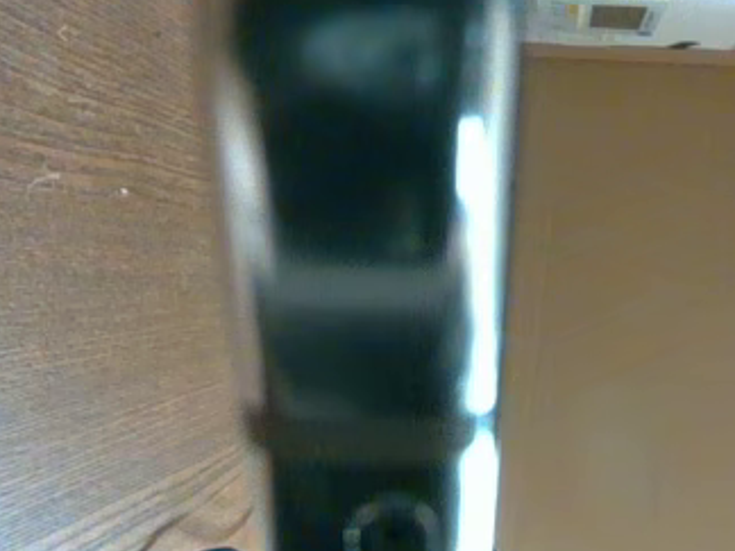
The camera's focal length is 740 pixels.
how far away is the spot at <620, 407> from the camera in this shot
Answer in metres.
roughly 0.872 meters
what's the gap in depth from the spot at <64, 103> to the spot at <577, 497>
Answer in metres.
roughly 0.609 meters
What depth does the camera see the spot at <638, 361> at, in metres?
roughly 0.867 meters
Seen from the camera, which is farther off, the spot at <543, 348> or the spot at <366, 443>?
the spot at <543, 348>
Tell me how far it is between the spot at <64, 103> and the spot at <366, 443>. Answer in metres.
roughly 0.252 meters
Checking: how far is the spot at <643, 411> from my camera right now, in metres?
roughly 0.865 meters
Please give distance of the spot at <577, 497> from the spot at <543, 348>. Answer in metres.
roughly 0.186 meters
